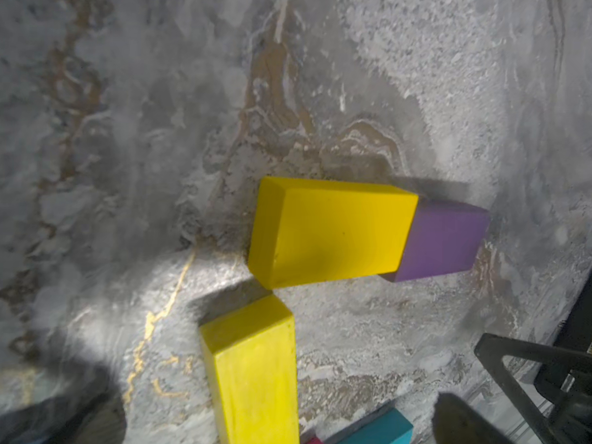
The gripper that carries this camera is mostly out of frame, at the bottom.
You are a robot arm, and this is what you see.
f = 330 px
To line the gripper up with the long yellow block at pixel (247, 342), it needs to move 1cm left.
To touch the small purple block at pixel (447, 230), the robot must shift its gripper 7cm right, 2cm up and 6cm forward.
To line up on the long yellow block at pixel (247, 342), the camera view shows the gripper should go up.
